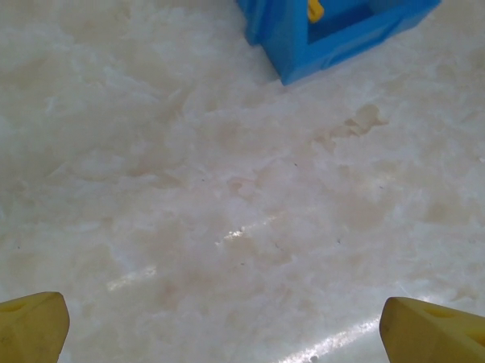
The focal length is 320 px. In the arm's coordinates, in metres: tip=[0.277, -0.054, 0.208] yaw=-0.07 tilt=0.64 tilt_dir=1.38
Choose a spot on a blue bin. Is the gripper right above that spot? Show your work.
Blue bin: pixel (301, 47)
Spot straight below the gripper: (204, 273)
Offset right in the picture ≈ 0.072 m
Offset up in the picture ≈ 0.178 m
Picture right, in the arm's axes = (cos(yaw), sin(yaw)) = (cos(-0.07), sin(-0.07)) = (0.998, -0.070)
Picture up, in the arm's axes = (-sin(yaw), cos(yaw)) = (0.070, 0.998)
Move = offset right · picture right + offset up · picture up = 0.072 · (0.998, -0.070) + 0.178 · (0.070, 0.998) = (0.084, 0.173) m
Goal = tip + move = (0.277, -0.054) + (0.084, 0.173) = (0.361, 0.119) m
Length of the move = √(0.084² + 0.173²) = 0.192 m
Lined up (within 0.02 m)? 0.192 ≥ 0.02, so no
